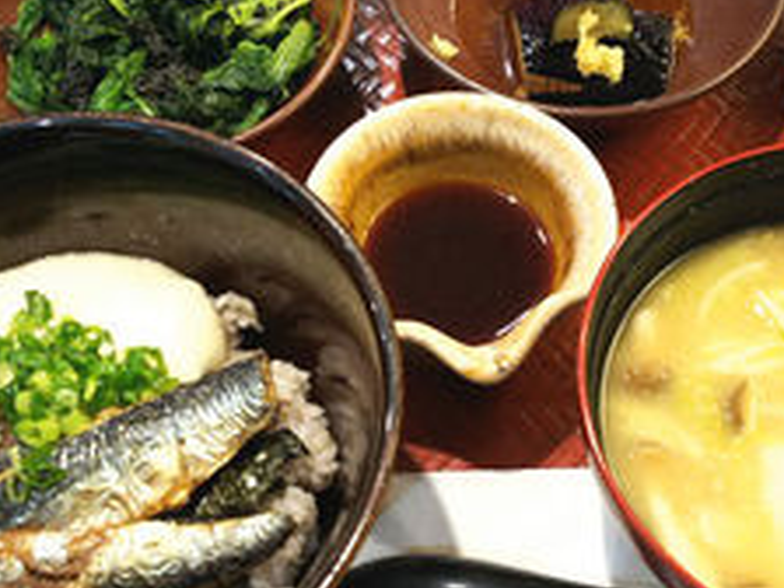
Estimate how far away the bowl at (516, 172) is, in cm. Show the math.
Endpoints: (363, 115), (563, 315)
Physical size ≈ 8.3 cm
Size in pixels = √((563 − 363)² + (315 − 115)²) = 283 px
Focal length ≈ 1090 px
Distance = focal length × physical size / size in pixels = 1090 × 8.3 / 283 = 32.0 cm
